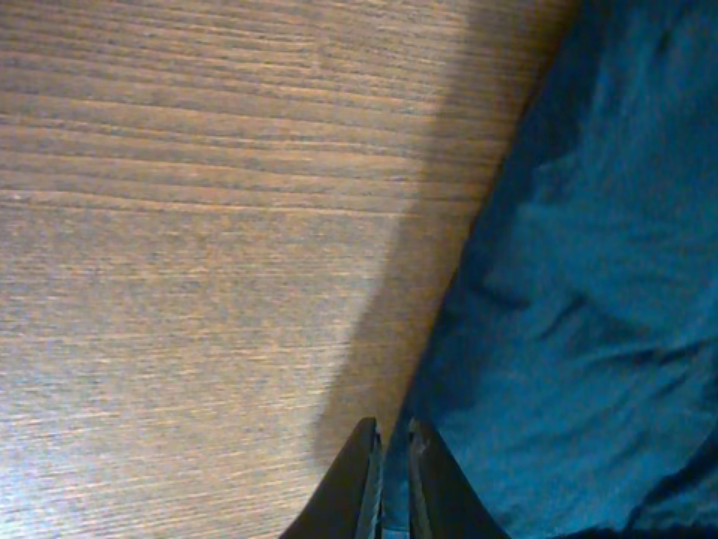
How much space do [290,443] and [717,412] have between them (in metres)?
0.20

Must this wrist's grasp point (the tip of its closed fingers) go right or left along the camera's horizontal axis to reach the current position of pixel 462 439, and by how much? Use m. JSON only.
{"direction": "right", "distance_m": 0.033}

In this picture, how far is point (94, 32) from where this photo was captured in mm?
162

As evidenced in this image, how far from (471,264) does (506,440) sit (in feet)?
0.24

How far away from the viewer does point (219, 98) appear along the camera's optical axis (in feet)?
0.57

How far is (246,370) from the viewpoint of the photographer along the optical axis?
0.636ft

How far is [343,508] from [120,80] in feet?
0.52

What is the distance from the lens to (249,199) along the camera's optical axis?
0.596ft

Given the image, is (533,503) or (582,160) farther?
(533,503)

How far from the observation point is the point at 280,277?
19.0 cm

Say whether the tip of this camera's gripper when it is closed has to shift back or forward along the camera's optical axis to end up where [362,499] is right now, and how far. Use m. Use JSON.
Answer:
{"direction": "back", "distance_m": 0.030}

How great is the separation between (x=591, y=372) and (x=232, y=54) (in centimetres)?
18.6

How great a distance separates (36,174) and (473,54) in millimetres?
161

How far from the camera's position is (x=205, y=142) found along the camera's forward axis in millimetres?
175

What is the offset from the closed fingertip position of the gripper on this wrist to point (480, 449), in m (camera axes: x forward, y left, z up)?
(0.092, -0.041, -0.037)

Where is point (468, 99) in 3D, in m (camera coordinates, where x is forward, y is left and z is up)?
(0.191, -0.044, 0.068)

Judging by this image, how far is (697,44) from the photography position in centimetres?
16.3

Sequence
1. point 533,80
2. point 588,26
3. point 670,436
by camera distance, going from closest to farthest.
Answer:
point 588,26 < point 533,80 < point 670,436

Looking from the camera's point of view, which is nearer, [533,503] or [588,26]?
[588,26]

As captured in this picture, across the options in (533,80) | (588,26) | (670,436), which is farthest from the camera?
(670,436)

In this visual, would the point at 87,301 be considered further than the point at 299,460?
No

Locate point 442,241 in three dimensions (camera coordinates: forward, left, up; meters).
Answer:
(0.201, -0.035, 0.012)

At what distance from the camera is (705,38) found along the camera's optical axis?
16.2 cm

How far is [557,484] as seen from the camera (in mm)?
201

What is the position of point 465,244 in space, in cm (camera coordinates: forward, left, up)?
(19.7, -4.4, 1.0)

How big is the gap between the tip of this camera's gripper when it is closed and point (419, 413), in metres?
0.10

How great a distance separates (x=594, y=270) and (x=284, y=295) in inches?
4.85
